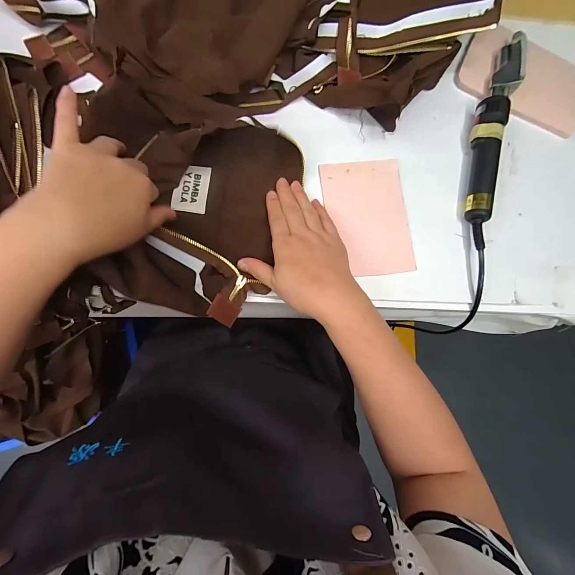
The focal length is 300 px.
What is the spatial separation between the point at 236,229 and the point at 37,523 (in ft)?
0.967

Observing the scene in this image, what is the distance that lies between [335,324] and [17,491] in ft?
0.847

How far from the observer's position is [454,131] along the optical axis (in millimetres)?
413

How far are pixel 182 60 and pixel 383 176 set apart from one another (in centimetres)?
28.3

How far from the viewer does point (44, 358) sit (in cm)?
58.1

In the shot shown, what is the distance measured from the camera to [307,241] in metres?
0.330

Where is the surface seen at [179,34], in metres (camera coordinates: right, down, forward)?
(-0.127, -0.296, 0.356)

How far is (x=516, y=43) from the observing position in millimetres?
403

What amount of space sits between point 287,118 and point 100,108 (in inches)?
8.35

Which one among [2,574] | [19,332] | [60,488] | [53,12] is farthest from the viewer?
[53,12]

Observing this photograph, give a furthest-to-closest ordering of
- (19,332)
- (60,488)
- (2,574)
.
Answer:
(19,332), (60,488), (2,574)

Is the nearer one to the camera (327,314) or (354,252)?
(327,314)

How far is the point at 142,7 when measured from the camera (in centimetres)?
34.1

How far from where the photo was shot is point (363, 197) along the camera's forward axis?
386 mm

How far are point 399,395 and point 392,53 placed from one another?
414mm

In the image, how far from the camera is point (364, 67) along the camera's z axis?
39.3 centimetres

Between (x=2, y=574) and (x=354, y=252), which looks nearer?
(x=2, y=574)

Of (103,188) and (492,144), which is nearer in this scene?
(103,188)

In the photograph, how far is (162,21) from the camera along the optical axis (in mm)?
349

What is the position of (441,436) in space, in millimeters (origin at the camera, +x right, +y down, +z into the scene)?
(150, 145, 297)

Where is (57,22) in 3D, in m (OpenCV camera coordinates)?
(-0.283, -0.326, 0.373)

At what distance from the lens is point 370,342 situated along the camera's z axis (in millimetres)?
292

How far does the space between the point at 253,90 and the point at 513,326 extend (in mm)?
584
